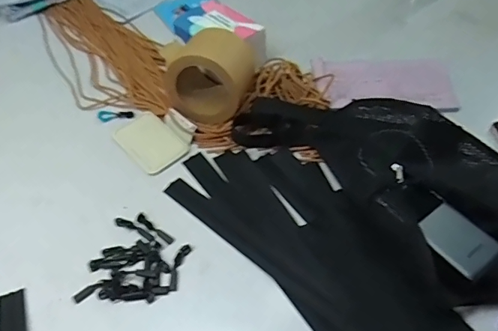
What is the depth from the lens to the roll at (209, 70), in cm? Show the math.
Opposite edges: (210, 27), (210, 124)
True size across the view ≈ 13.4 cm
Size in the image = 124 − 27 = 97 px
Focal length ≈ 440 px
Depth = focal length × true size ÷ size in the image = 440 × 13.4 ÷ 97 = 60.8 cm
